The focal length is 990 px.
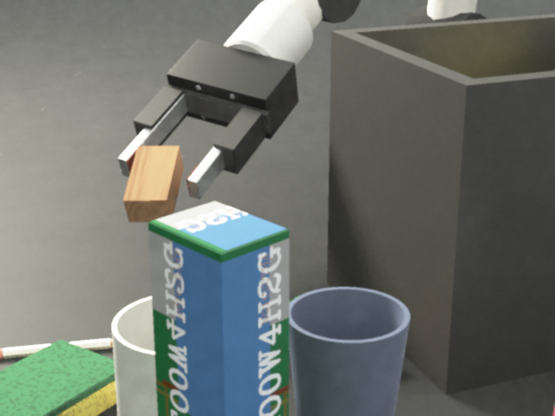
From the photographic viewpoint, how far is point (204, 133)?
51.34 inches

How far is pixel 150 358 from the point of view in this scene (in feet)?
1.91

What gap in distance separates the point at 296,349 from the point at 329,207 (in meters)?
0.29

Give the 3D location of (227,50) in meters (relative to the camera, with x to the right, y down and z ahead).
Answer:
(-0.044, -0.140, 0.885)

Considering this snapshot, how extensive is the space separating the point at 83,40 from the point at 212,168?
3.874 feet

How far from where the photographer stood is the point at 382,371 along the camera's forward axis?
55.1 cm

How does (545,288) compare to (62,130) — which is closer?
(545,288)

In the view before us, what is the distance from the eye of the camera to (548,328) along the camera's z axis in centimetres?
70.6

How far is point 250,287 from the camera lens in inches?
16.98

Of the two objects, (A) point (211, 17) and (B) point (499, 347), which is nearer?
(B) point (499, 347)

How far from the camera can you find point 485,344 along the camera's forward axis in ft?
2.26

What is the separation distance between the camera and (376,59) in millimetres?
721

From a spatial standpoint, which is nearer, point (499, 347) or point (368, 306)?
point (368, 306)

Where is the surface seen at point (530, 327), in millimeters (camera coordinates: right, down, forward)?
(178, 84, 699)

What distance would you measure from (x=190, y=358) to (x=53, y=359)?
0.877 ft

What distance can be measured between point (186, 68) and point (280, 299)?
0.46 meters

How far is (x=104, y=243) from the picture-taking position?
0.95 m
